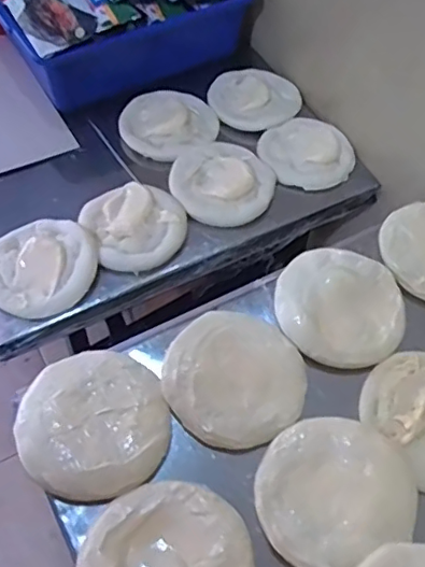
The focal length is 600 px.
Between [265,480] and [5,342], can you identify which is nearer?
[265,480]

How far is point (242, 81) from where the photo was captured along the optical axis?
40.66 inches

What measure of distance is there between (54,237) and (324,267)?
360 millimetres

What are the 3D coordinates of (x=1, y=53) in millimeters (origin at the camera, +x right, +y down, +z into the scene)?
(-386, -422, 1114)

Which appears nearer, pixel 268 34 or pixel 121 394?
pixel 121 394

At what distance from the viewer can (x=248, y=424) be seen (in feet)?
1.980

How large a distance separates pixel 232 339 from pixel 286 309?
3.14 inches

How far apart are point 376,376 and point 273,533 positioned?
20.0cm

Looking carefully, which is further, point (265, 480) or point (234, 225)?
point (234, 225)

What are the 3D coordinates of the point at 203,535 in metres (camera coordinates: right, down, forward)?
(-0.007, 0.226, 0.540)

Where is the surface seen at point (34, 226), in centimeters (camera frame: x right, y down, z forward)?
(-24.3, -7.8, 83.2)

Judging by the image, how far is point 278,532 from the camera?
541 millimetres

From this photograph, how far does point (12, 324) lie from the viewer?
75.4cm

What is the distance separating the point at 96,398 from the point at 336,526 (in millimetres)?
263

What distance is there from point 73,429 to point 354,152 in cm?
61.4

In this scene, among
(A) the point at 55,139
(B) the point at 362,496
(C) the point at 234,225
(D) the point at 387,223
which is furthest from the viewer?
(A) the point at 55,139

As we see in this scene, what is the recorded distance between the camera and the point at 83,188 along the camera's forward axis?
907 mm

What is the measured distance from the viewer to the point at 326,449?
58.2 cm

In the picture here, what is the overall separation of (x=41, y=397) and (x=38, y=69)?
1.768 feet

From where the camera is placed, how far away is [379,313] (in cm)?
68.0

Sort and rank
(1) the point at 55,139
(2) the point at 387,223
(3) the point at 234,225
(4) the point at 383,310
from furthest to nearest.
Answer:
1. (1) the point at 55,139
2. (3) the point at 234,225
3. (2) the point at 387,223
4. (4) the point at 383,310

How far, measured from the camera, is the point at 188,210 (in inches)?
33.55

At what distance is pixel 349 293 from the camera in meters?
0.695
